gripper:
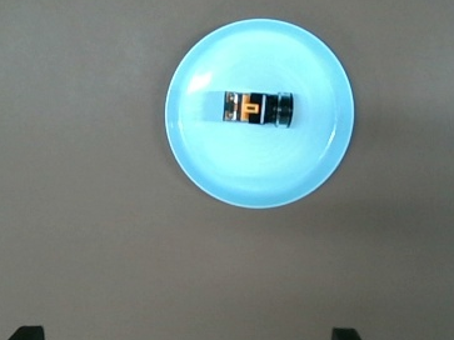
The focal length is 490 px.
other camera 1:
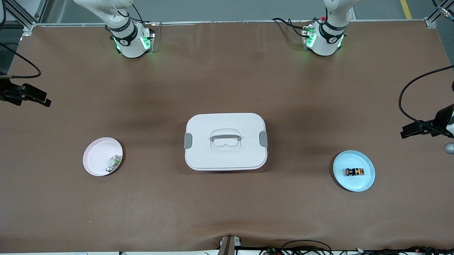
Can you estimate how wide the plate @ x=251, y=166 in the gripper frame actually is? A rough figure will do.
187 mm
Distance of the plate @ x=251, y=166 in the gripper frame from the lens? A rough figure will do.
499 mm
